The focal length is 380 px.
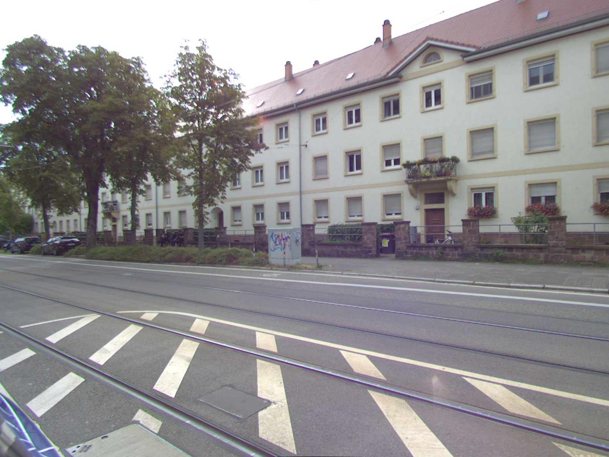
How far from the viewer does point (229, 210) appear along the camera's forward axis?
32.9 m

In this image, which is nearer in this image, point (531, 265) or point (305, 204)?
point (531, 265)

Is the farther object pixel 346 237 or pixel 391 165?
pixel 391 165

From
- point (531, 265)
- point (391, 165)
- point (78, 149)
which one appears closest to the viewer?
point (531, 265)

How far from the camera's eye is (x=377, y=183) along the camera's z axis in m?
23.6

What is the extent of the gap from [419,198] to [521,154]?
5.62 m

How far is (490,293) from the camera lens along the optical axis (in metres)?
8.02

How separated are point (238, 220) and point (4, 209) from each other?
81.3 ft

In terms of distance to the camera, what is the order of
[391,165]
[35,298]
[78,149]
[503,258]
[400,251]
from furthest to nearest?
[78,149], [391,165], [400,251], [503,258], [35,298]

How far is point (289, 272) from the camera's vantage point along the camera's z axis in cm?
1336

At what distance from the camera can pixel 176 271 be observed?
14.6 m

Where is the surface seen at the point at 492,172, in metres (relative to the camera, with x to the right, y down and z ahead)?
(9.74, -2.82, 19.33)

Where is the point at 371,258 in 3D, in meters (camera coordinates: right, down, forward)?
(3.02, 1.30, 17.02)

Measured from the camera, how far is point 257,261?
634 inches

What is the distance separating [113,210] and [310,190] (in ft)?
101

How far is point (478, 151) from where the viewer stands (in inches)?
783

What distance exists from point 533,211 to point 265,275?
1370 cm

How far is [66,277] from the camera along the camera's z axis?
45.8 feet

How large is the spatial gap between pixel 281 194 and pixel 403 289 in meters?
20.8

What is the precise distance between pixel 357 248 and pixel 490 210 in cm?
746

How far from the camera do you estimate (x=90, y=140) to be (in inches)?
953

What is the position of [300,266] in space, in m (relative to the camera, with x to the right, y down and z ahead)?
(-0.14, 1.43, 14.62)

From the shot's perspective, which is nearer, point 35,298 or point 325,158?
point 35,298
